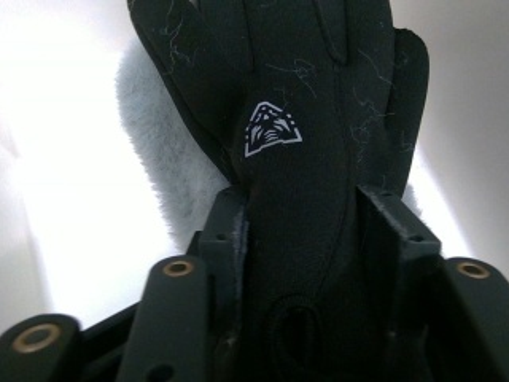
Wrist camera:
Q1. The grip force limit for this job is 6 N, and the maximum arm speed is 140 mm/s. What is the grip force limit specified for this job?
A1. The grip force limit specified for this job is 6 N.

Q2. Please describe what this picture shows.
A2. The picture shows a dark glove with a small printed emblem between the jaws of a black gripper, with a fluffy grey item behind it on a pale surface.

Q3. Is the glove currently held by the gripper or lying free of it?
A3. The glove is held between the jaws of the gripper.

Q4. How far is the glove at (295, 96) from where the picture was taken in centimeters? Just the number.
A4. 11

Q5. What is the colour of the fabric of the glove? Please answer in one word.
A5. Black

